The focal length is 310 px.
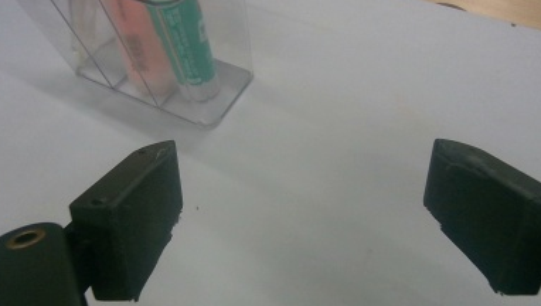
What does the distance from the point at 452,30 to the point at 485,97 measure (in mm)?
73

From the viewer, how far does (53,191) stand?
0.600 ft

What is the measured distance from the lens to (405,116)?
0.20 metres

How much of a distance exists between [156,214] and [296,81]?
0.544 ft

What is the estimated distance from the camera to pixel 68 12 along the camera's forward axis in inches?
6.61

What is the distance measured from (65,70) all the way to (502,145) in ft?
1.02

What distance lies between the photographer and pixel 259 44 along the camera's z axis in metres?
0.25

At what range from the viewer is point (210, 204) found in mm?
175

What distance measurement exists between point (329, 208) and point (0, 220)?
0.600ft

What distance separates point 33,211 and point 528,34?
0.37m

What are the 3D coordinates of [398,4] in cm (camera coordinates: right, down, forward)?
(11.4, -13.1, 27.0)

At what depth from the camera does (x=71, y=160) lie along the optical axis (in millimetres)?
194

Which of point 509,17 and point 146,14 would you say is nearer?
point 146,14

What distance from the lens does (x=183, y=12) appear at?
136 millimetres

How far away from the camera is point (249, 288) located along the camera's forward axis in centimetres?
15.0

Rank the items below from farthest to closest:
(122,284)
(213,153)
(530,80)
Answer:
(530,80) > (213,153) > (122,284)

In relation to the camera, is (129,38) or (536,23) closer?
(129,38)

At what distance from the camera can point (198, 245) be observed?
16.2 centimetres

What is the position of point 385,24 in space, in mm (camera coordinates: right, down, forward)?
(97, -108, 256)

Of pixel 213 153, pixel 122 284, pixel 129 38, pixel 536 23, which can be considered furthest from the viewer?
pixel 536 23

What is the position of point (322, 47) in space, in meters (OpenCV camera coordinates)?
(0.041, -0.084, 0.244)

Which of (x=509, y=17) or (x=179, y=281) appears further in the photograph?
(x=509, y=17)
